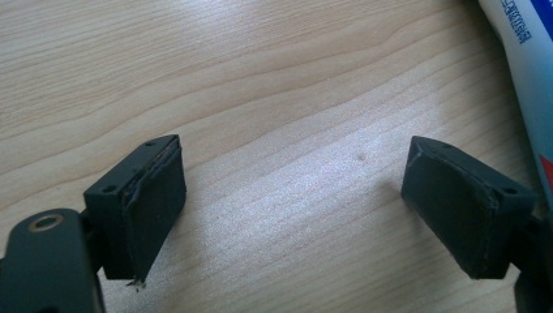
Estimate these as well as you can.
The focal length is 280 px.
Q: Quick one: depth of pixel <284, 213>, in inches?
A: About 4.1 in from the camera.
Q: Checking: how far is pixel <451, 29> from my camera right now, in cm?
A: 14.3 cm.
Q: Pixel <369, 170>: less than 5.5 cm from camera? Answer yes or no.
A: No
